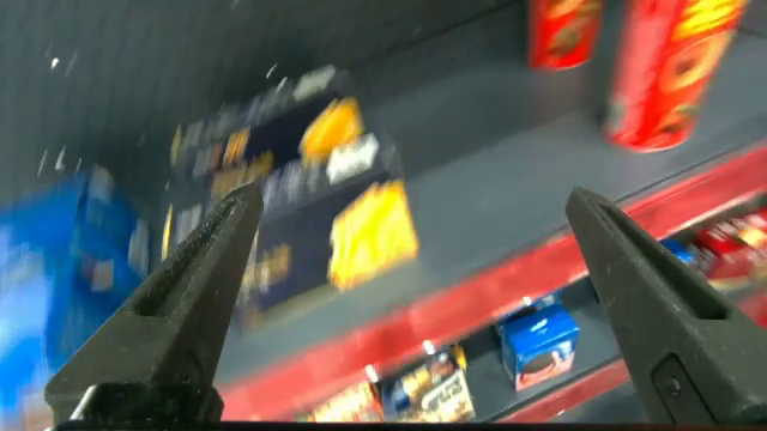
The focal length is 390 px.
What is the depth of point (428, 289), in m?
0.298
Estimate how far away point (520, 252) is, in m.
0.306
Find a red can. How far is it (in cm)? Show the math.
Location: (566, 19)
Edge pixels: (530, 34), (597, 34)
Size in the image = 597 − 530 = 67 px
Physical size ≈ 7.4 cm
Distance = focal length × physical size ÷ size in the image = 390 × 7.4 ÷ 67 = 43.1 cm
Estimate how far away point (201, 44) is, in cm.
41.8
